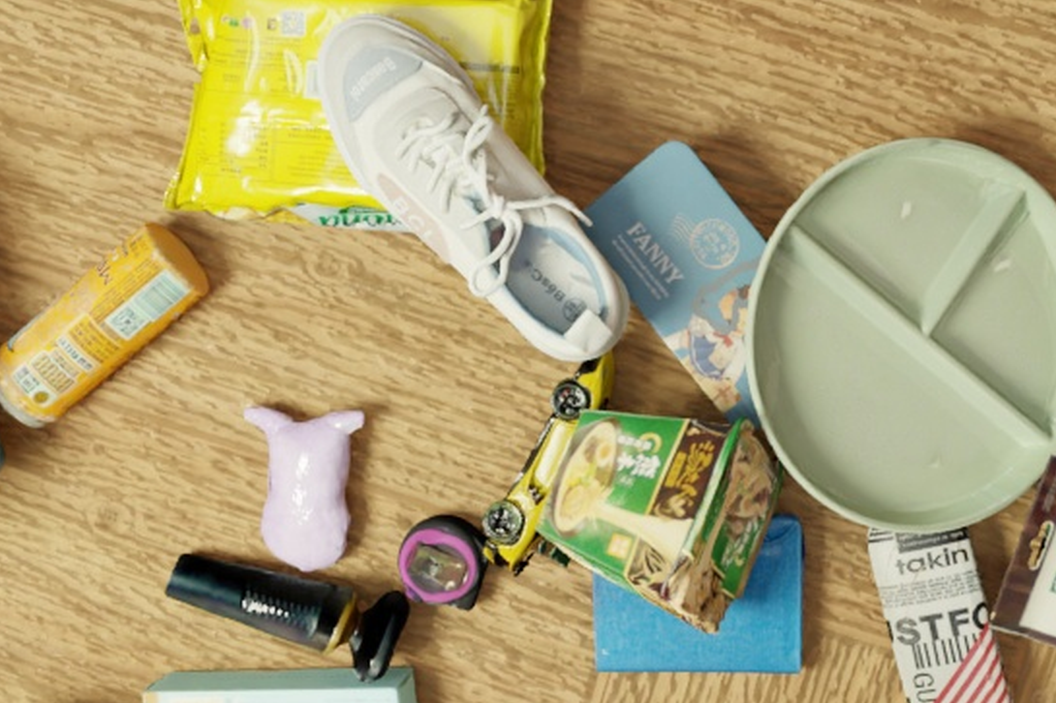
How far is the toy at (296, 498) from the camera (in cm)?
113.5
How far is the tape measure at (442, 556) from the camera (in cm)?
112.7
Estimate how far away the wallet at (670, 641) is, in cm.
111.1
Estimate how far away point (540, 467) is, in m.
1.073
